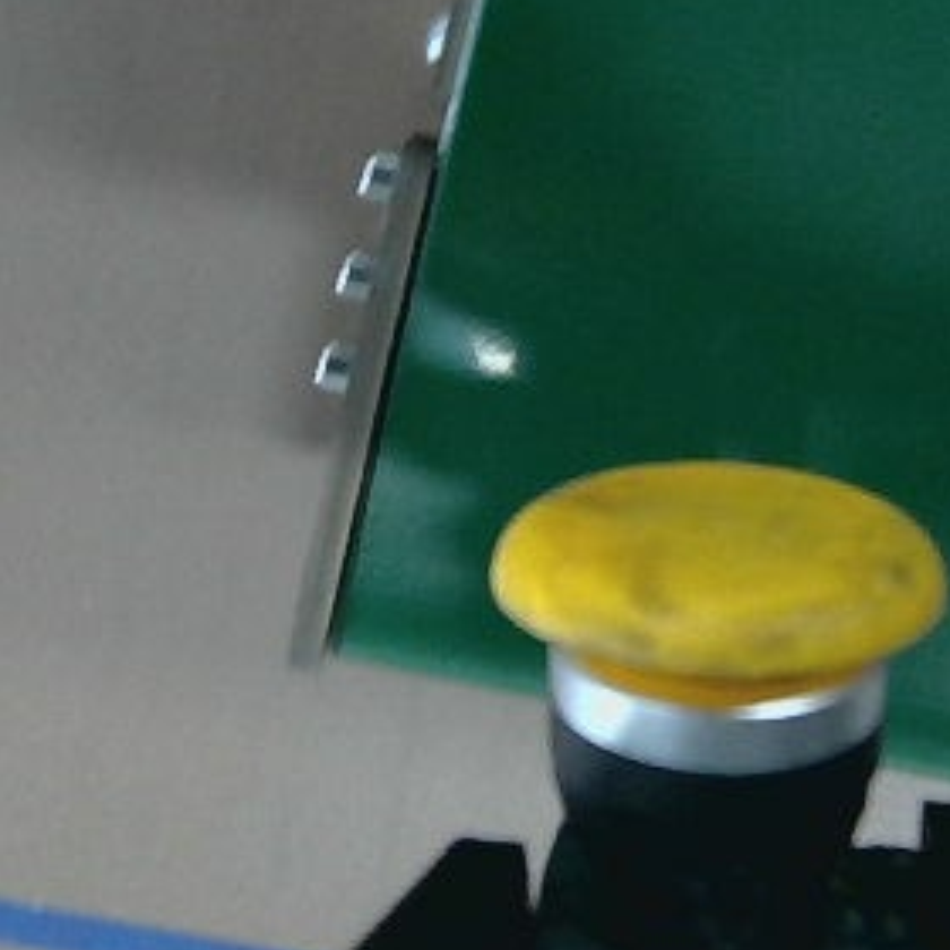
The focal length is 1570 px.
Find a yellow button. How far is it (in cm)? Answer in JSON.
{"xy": [707, 581], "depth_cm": 14.0}
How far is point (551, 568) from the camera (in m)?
0.14
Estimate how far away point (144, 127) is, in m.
0.28
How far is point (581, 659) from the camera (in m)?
0.14
